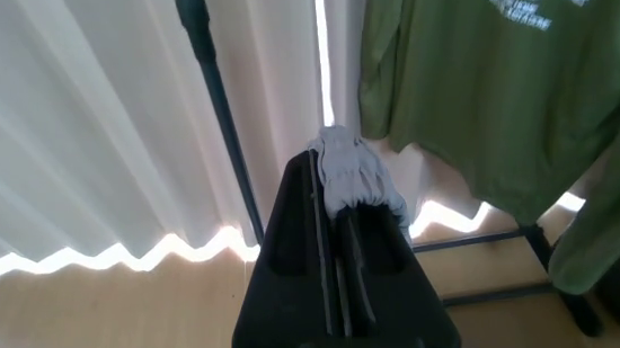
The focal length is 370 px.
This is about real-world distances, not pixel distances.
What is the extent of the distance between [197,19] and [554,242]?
3.516 ft

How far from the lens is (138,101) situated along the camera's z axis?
2.337 ft

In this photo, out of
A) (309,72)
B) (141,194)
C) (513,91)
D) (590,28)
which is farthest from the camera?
(141,194)

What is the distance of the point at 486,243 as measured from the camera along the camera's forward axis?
105.4cm

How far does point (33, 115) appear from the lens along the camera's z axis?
27.95 inches

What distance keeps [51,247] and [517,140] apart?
1.234m

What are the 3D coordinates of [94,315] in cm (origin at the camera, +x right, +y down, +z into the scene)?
(-61.4, 40.3, 99.6)

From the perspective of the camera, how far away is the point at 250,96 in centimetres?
76.8

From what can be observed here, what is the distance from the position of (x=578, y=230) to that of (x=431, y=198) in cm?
48.6

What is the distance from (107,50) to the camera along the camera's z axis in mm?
623

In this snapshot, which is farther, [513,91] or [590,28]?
[513,91]

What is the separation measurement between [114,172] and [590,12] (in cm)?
93.2

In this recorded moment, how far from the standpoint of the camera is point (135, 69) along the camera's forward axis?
667mm

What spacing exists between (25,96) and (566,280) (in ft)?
3.426

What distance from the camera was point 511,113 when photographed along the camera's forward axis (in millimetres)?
547

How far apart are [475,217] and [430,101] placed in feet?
1.845

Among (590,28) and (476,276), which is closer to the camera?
(590,28)

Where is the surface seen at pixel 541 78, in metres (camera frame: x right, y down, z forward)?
(0.303, -0.126, 0.495)

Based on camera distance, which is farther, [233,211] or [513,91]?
[233,211]

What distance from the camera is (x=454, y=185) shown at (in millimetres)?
1007

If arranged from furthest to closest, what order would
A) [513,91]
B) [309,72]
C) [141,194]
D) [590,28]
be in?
1. [141,194]
2. [309,72]
3. [513,91]
4. [590,28]

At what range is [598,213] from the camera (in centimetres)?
54.1

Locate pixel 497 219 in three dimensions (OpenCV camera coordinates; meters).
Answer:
(0.544, 0.132, 1.091)
